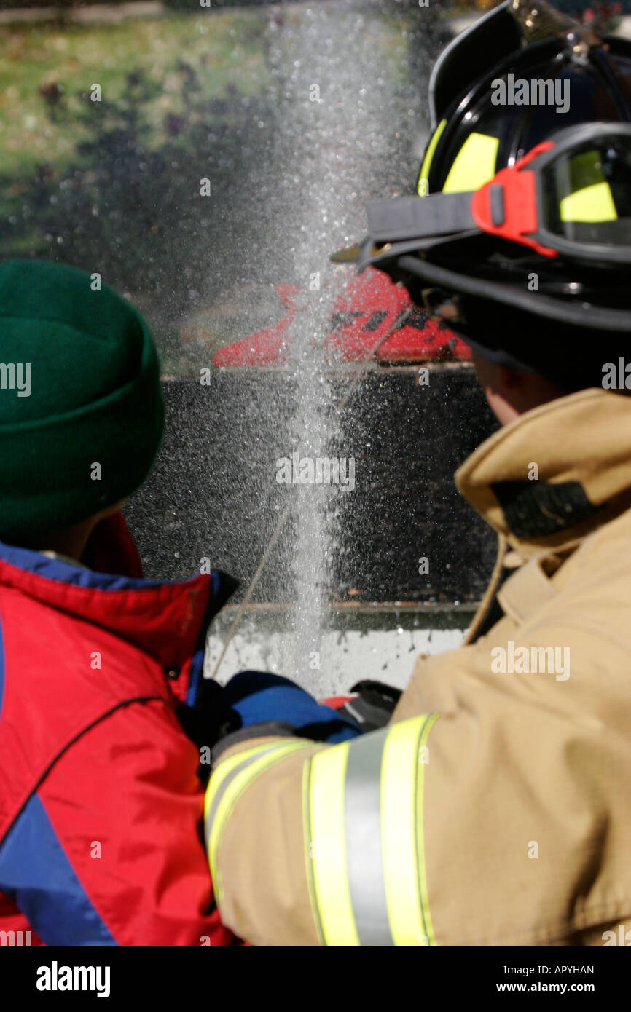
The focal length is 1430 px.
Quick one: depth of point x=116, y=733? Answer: 1.21 metres
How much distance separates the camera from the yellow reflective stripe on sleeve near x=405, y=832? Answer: 1.15 metres
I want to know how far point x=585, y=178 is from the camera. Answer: 1.29 metres
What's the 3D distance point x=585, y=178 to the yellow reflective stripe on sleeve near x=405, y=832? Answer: 0.60 metres
